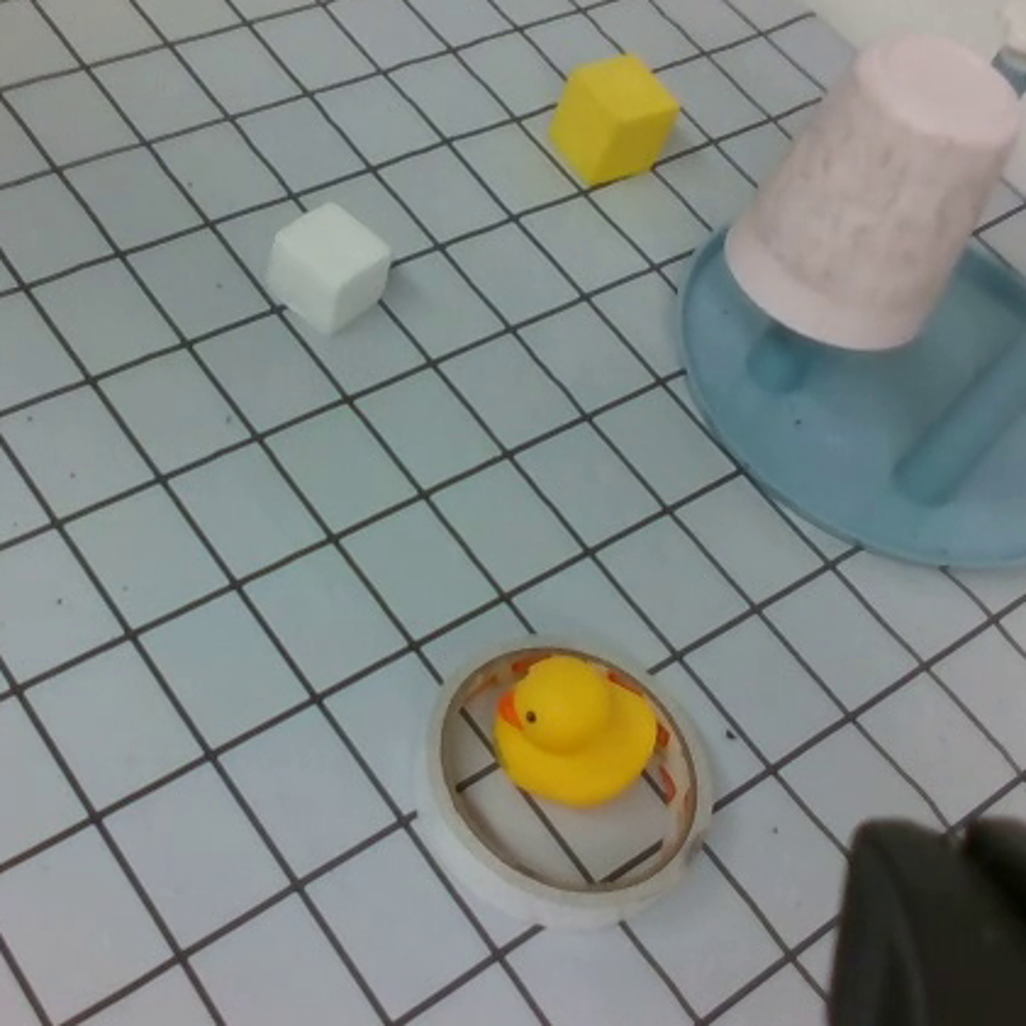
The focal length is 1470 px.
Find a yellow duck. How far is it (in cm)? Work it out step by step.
Pixel: (576, 734)
Edges: (508, 692), (638, 778)
Span in the image = sqrt((638 - 508)^2 + (778 - 692)^2) = 156 px
True span: about 5.0 cm
Distance from the camera = focal length * true span / span in the image = 1470 * 5.0 / 156 = 47.1 cm
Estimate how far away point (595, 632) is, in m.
0.51
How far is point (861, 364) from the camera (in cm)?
60.3
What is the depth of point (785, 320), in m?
0.53
